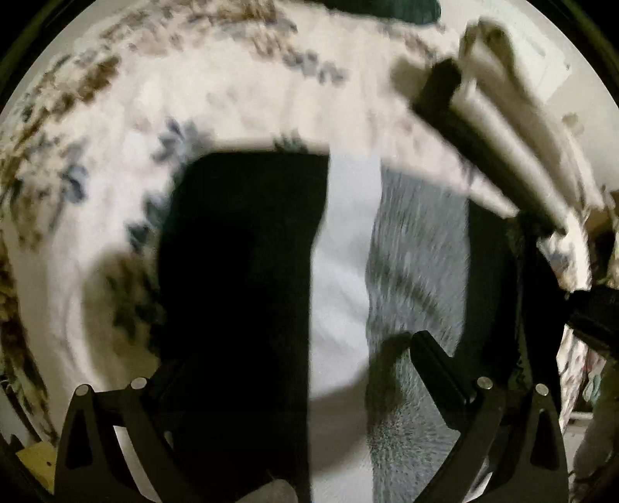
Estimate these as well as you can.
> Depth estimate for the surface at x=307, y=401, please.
It's 11.6 centimetres away.
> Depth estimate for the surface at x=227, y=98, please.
It's 17.0 centimetres away.
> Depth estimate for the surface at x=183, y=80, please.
It's 16.5 centimetres away.
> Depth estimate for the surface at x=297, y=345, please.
It's 12.2 centimetres away.
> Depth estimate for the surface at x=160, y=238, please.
It's 13.4 centimetres away.
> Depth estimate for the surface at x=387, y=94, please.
It's 21.6 centimetres away.
